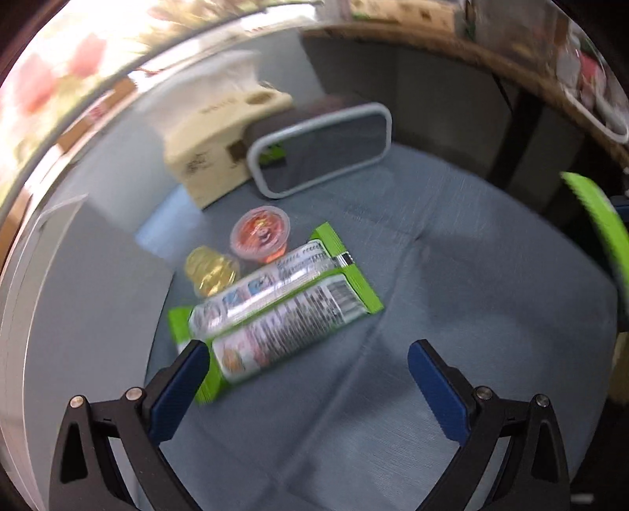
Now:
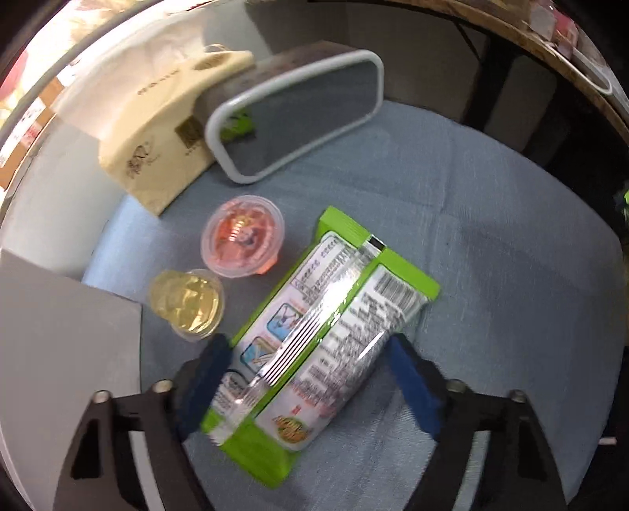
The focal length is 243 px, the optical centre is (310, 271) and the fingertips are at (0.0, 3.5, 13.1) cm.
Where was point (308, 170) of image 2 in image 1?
[322, 195]
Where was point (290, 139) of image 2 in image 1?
[312, 170]
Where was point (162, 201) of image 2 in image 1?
[207, 199]
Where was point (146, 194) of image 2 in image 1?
[196, 191]
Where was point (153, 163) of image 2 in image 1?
[206, 169]
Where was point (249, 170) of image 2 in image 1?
[276, 189]
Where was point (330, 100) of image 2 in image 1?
[347, 142]
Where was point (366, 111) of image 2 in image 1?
[376, 154]
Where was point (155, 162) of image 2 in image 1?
[207, 168]
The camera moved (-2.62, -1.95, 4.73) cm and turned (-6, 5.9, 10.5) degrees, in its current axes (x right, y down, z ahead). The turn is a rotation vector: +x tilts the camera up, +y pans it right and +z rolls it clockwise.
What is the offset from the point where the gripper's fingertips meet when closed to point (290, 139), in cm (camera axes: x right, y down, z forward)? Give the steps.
Match in image 1: (312, 170)
Lens distortion: significant, but it mostly cancels in the depth
With the camera's turn undone = (312, 170) rotated by (6, -5.9, -10.5) degrees = (264, 142)
Shift in x = 264 - 290 = -26 px
Pixels from centre = 264 - 310 = -46 px
Depth = (focal length * move right - pixels from centre * move ahead) / shift = (243 * (-2.62) - (-46) * 4.73) / (-26) = (-636.66 - (-217.58)) / (-26) = -419.08 / (-26) = 16.1 cm
Right of the camera: about -1.5 cm
Down from the camera: about -9.8 cm
From the fingertips = (right, down, depth) - fingertips = (-1.5, -9.8, 16.1) - (0.0, 3.5, 13.1) = (-1.5, -13.3, 3.0) cm
Between the fingers? no
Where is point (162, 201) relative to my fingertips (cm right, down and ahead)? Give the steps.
Match in image 1: (207, 199)
Lens distortion: too large to triangulate
Estimated depth: about 16.6 cm
Right of the camera: about -12.2 cm
Down from the camera: about -5.8 cm
From the fingertips = (right, down, depth) - fingertips = (-12.2, -5.8, 16.6) - (0.0, 3.5, 13.1) = (-12.2, -9.3, 3.5) cm
Between the fingers? no
